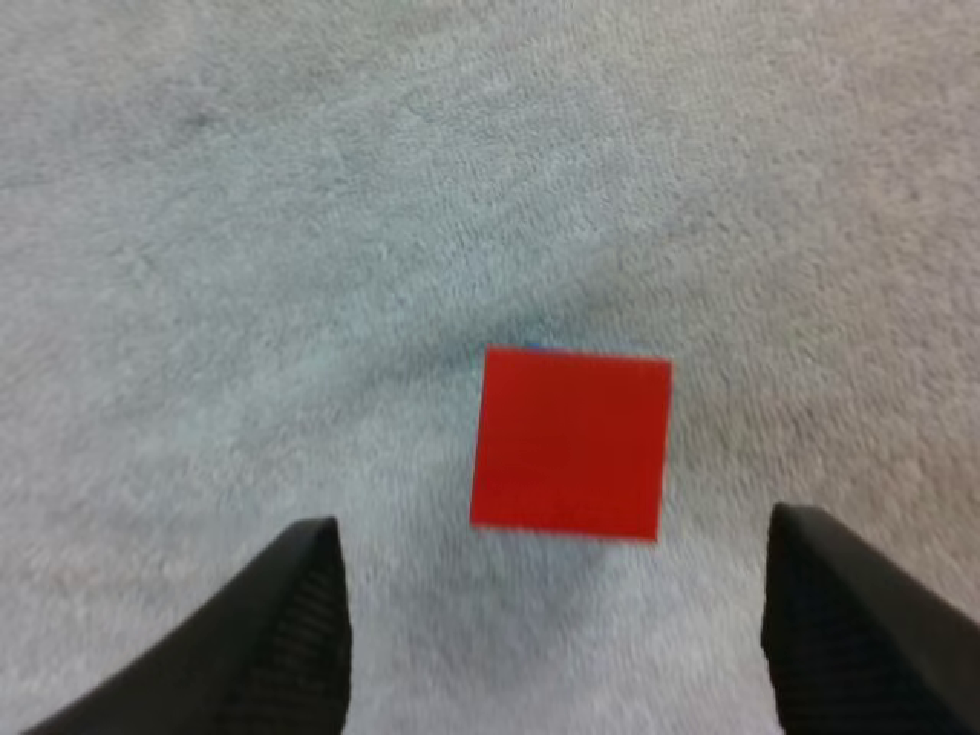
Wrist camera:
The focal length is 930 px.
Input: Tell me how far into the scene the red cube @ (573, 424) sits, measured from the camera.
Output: 7.9 inches
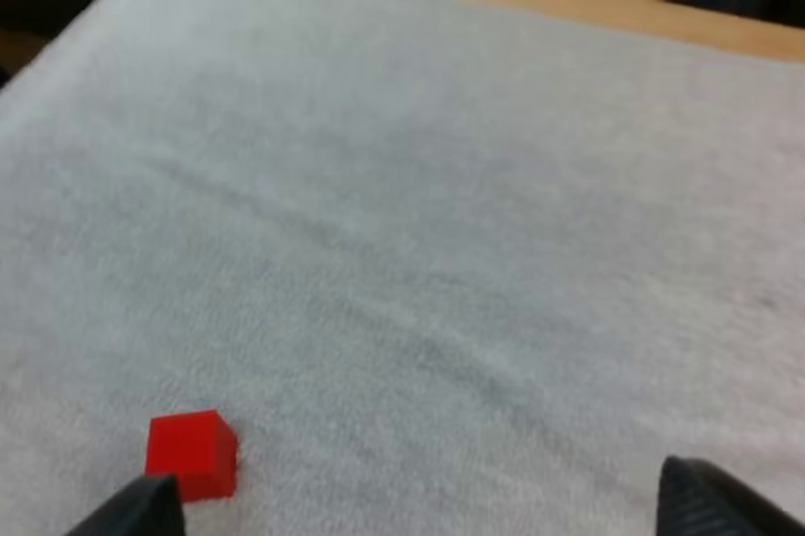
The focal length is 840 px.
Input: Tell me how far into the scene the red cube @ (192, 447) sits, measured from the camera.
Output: 18.9 inches
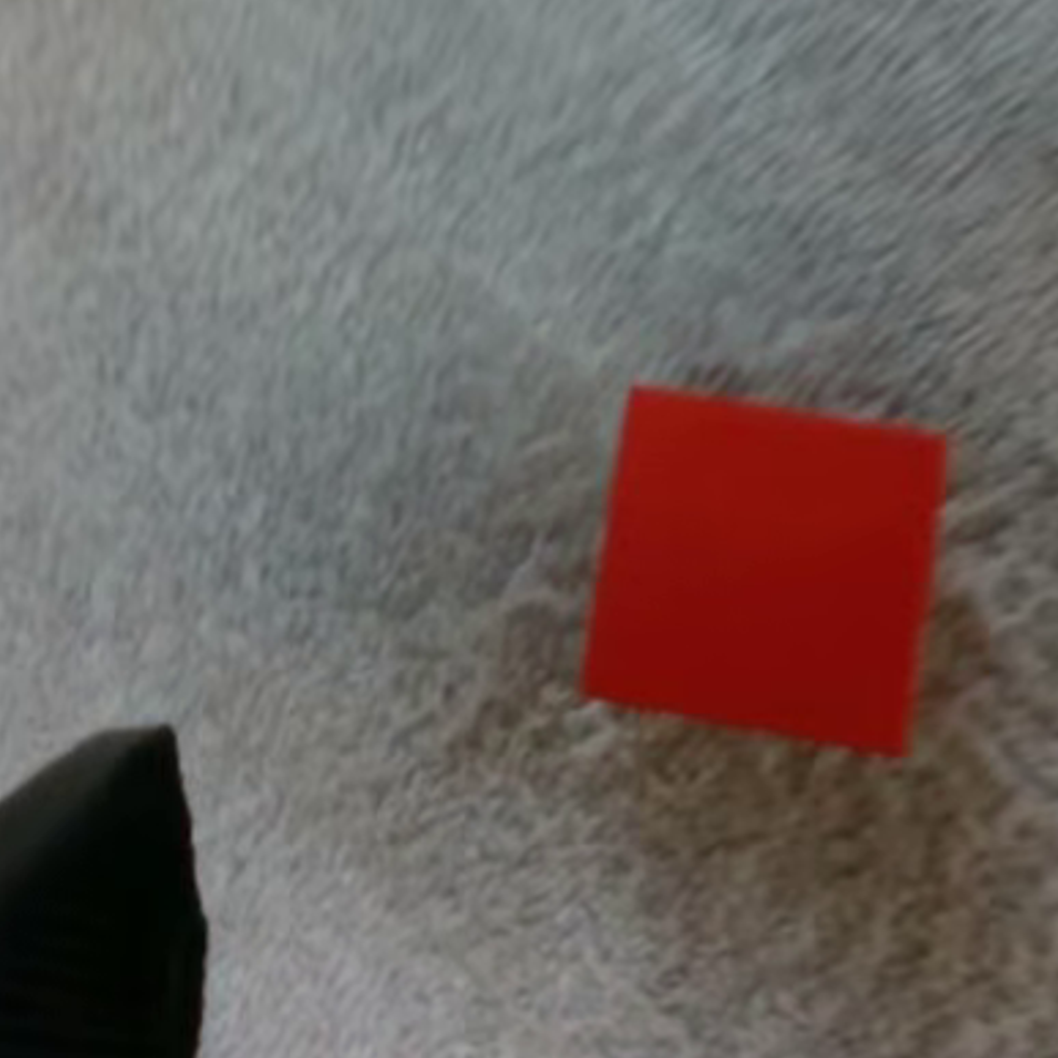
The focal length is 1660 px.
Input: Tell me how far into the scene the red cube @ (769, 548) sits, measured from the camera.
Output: 7.6 inches
